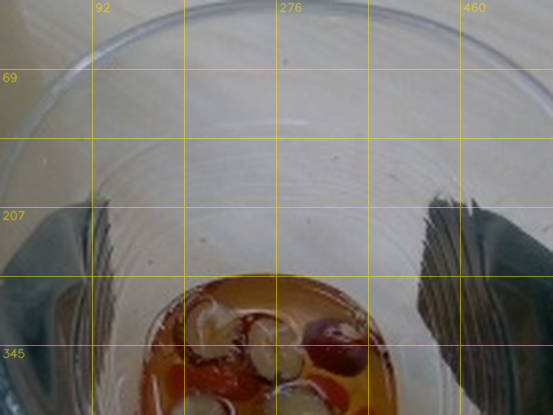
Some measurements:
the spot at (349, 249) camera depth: 180 millimeters
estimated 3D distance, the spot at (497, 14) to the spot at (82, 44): 168 millimeters
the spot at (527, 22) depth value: 243 millimeters
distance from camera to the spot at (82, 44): 228 millimeters
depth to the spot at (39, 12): 238 millimeters
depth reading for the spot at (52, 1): 242 millimeters
